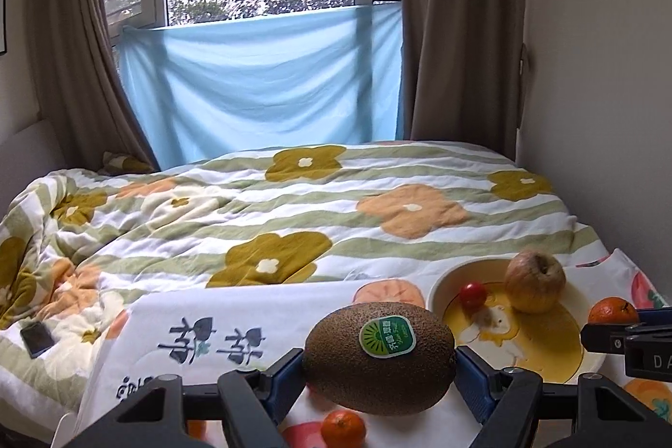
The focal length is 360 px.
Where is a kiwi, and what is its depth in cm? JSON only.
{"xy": [393, 384], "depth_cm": 12.4}
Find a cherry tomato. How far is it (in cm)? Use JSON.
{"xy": [473, 295], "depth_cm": 38.6}
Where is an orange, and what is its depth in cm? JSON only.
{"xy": [342, 429], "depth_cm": 26.1}
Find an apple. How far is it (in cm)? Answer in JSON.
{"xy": [535, 279], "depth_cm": 35.2}
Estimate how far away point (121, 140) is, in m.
1.291
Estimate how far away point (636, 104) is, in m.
0.753
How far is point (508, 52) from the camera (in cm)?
123.3
